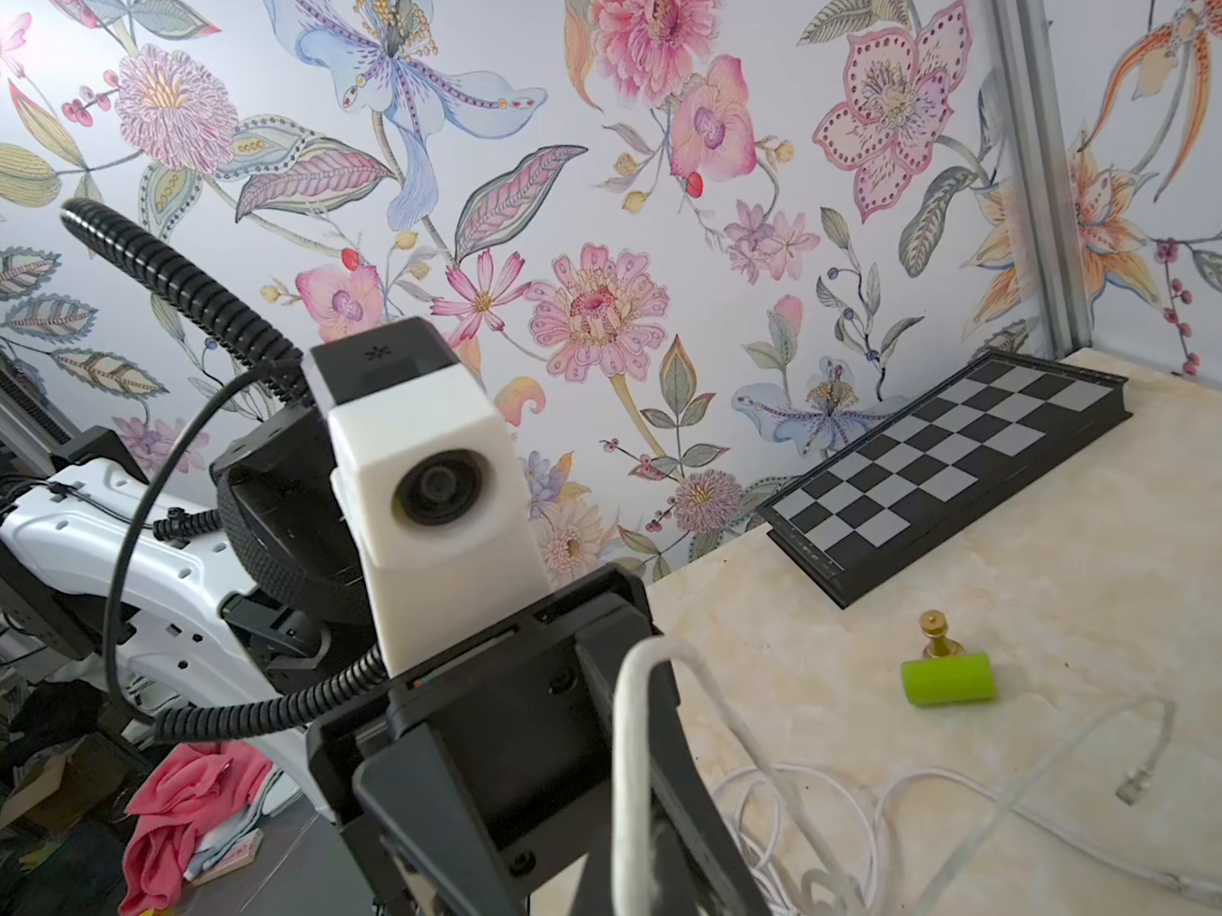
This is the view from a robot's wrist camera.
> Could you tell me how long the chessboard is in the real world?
32.3 cm
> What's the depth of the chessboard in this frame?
58.4 cm
